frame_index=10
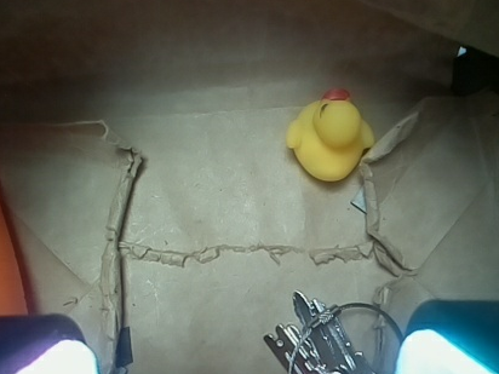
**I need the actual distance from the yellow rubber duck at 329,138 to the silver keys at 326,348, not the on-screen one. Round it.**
3 inches.

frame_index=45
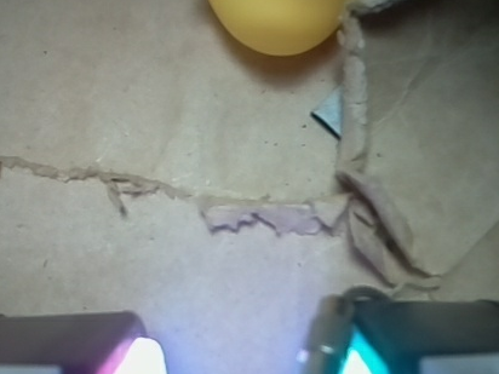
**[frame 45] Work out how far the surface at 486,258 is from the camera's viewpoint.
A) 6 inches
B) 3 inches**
B) 3 inches

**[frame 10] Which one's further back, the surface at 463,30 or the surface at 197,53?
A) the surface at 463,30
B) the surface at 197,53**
B) the surface at 197,53

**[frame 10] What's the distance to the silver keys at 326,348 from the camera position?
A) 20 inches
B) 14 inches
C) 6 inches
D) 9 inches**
C) 6 inches

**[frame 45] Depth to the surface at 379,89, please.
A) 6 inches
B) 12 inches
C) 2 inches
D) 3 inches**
D) 3 inches

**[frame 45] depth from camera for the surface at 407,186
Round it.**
3 inches.

